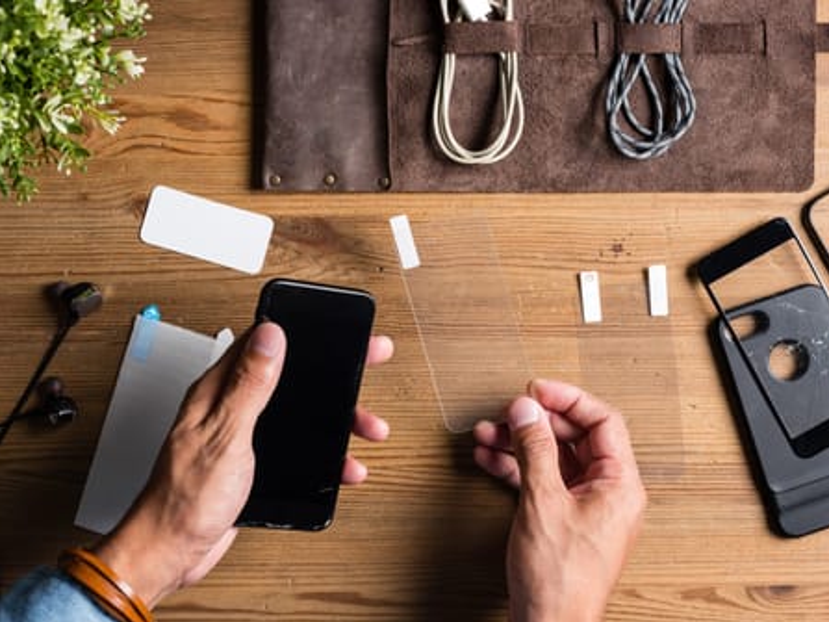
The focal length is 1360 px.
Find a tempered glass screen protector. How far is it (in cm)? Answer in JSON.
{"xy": [462, 318], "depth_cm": 82.8}
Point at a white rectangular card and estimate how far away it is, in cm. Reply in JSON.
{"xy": [206, 229], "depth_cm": 82.0}
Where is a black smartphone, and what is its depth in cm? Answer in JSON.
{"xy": [308, 403], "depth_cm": 78.6}
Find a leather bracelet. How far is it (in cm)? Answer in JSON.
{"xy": [108, 591], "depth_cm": 70.3}
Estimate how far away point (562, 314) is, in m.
0.83
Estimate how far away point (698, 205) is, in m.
0.83
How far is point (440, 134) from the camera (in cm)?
80.4
